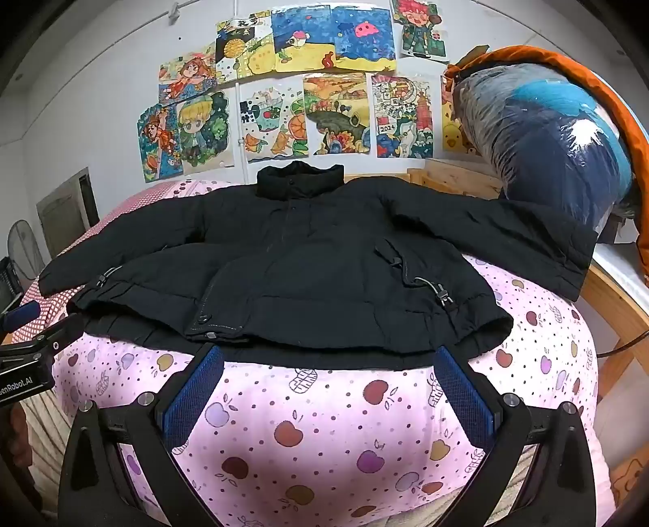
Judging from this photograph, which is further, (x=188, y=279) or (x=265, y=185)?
(x=265, y=185)

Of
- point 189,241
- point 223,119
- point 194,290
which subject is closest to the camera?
point 194,290

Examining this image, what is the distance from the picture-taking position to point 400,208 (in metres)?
0.412

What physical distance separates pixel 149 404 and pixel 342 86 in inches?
42.88

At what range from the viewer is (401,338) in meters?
0.180

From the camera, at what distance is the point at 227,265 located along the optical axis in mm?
255

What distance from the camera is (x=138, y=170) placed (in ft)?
2.981

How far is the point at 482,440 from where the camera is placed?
2.29 inches

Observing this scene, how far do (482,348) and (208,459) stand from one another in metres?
0.226

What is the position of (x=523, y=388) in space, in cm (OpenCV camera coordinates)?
(17.0, 9.8, 14.7)

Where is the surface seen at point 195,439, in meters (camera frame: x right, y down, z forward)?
(-0.095, 0.121, 0.135)

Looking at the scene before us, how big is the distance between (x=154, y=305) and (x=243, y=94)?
3.253ft

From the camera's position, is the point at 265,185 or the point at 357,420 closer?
the point at 357,420

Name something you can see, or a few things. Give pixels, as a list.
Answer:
- wooden bed rail (608,292)

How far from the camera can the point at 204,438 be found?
13.7 centimetres

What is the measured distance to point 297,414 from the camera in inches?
6.04

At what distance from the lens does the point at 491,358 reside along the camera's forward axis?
175 millimetres

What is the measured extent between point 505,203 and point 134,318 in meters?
0.549
